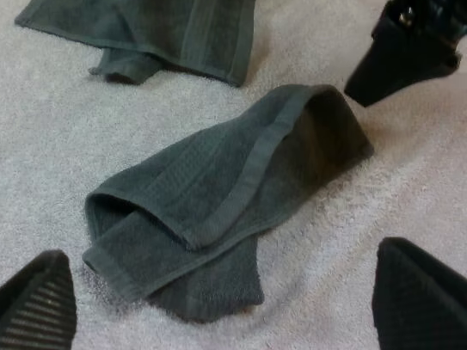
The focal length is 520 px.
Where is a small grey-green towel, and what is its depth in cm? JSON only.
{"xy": [166, 2], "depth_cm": 54.9}
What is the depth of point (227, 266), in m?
0.397
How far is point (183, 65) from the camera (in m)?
0.523
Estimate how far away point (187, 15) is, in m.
0.549
